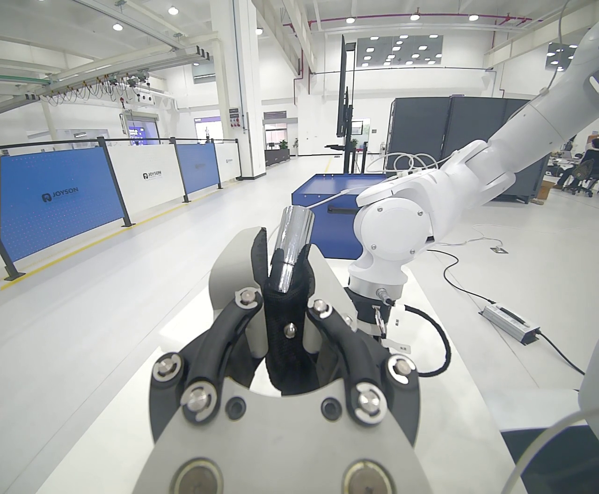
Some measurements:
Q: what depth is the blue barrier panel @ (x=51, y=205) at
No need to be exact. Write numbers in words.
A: two hundred twenty-three centimetres
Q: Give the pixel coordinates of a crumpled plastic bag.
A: crumpled plastic bag not visible
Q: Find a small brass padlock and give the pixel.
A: not found
